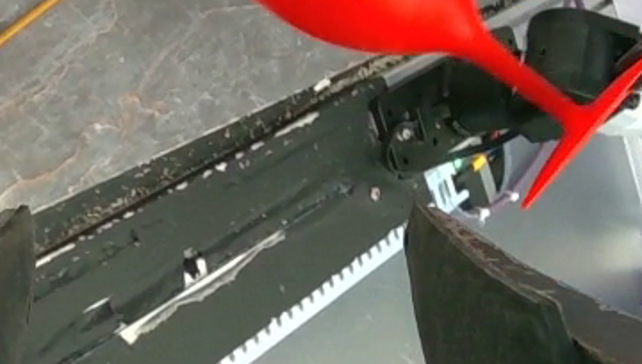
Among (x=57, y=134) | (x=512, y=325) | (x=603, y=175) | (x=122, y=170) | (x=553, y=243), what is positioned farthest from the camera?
(x=603, y=175)

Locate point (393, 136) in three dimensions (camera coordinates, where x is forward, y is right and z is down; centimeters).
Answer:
(60.2, 5.3, -3.6)

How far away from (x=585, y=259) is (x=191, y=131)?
0.478 metres

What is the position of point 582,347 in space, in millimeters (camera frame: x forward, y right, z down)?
(88, 28, 18)

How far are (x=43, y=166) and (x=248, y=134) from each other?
0.149 meters

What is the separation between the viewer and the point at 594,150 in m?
0.824

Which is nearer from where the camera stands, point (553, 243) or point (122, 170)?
point (122, 170)

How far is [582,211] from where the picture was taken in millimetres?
802

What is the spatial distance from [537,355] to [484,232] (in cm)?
60.9

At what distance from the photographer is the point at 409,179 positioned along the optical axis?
62.4 cm

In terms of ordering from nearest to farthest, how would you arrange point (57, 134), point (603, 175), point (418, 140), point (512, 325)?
1. point (512, 325)
2. point (57, 134)
3. point (418, 140)
4. point (603, 175)

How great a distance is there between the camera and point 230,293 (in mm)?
502

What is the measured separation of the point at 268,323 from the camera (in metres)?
0.524

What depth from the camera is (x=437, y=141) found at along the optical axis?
0.629 metres

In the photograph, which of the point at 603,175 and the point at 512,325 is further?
the point at 603,175

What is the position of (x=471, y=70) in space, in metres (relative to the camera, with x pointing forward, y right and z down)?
(0.624, 0.117, -0.089)

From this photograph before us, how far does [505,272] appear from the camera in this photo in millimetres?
113

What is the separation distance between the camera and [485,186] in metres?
0.691

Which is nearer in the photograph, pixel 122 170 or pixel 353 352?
pixel 122 170

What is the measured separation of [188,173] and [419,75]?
0.742 feet

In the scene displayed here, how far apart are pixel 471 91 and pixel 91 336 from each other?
1.137 feet

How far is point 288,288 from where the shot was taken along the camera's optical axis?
53.6 centimetres
